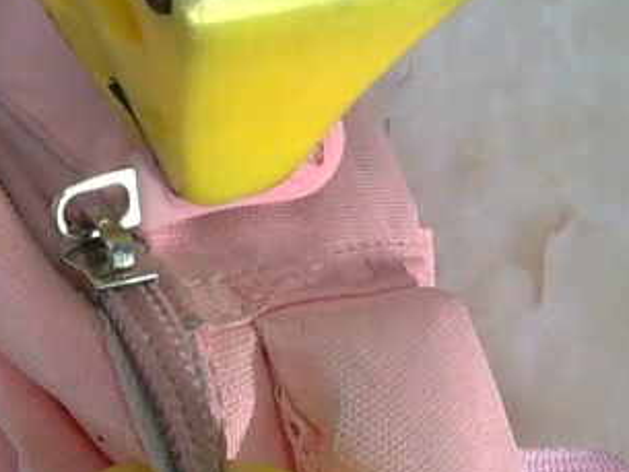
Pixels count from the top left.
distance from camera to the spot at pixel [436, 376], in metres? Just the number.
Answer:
0.102
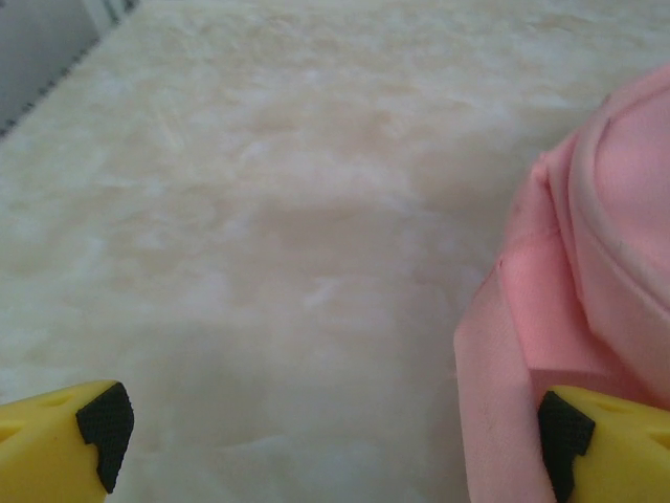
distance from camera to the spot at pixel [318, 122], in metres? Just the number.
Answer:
0.249
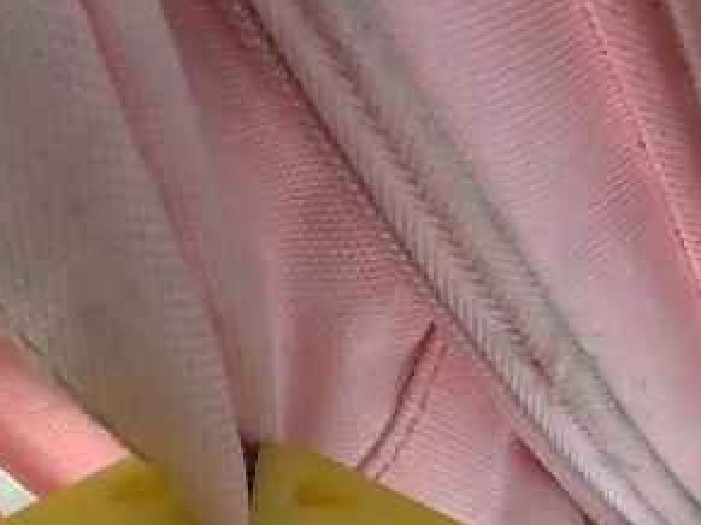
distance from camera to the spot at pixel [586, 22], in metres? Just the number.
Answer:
0.104
